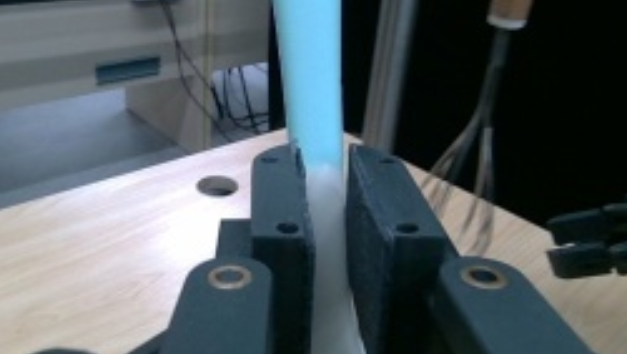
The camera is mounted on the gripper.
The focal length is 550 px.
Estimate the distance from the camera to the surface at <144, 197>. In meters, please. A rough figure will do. ~0.61 m
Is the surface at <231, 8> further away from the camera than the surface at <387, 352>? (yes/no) Yes
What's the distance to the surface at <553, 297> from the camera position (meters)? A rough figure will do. ~0.53 m
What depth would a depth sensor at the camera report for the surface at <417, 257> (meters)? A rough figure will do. ~0.08 m
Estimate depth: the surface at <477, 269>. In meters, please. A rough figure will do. ~0.07 m
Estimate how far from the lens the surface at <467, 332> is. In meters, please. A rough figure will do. ~0.06 m
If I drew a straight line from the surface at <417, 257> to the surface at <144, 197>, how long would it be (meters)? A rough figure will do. ~0.57 m
